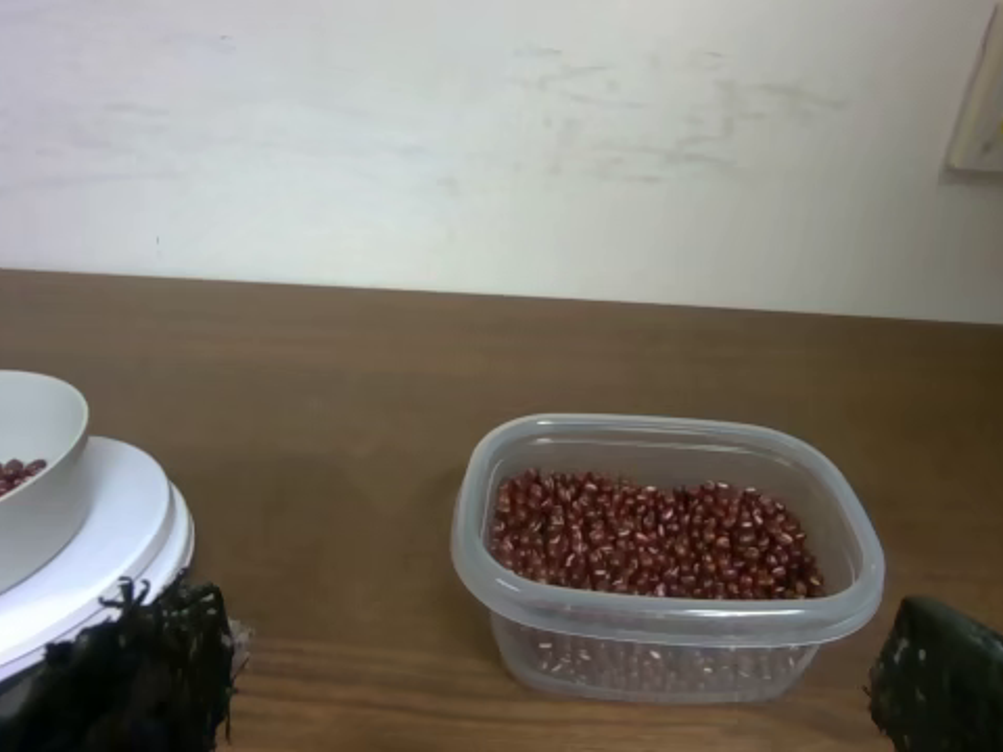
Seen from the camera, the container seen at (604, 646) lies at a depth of 0.242 metres.
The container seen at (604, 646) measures 0.156 metres across.
